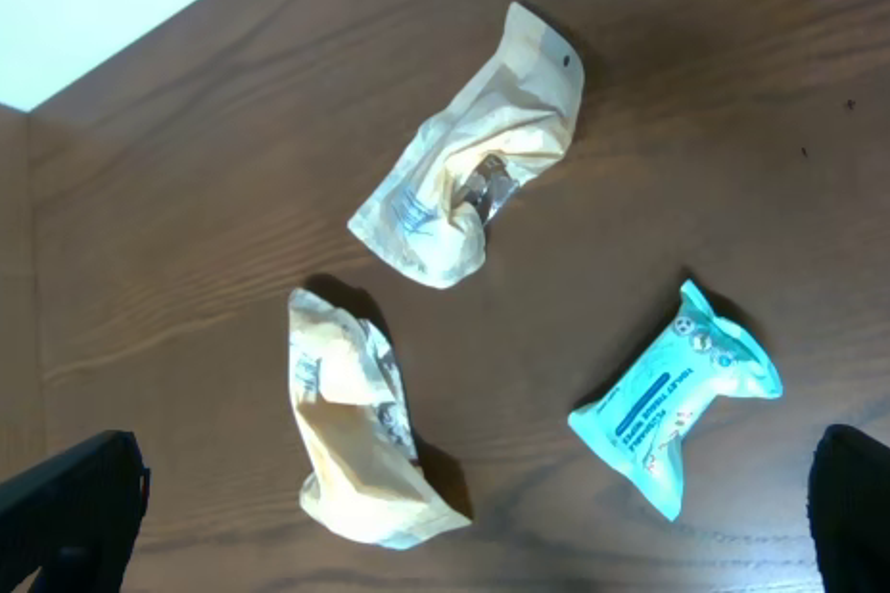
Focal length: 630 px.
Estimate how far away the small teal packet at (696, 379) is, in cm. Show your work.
True span ≈ 11.4 cm
Opposite edges: (618, 471), (742, 328)
Span in the image = √((742 − 618)² + (471 − 328)²) = 189 px
Depth = focal length × true span ÷ span in the image = 630 × 11.4 ÷ 189 = 38.0 cm
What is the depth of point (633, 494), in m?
0.407
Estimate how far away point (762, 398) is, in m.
0.382
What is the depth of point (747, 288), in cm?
39.5
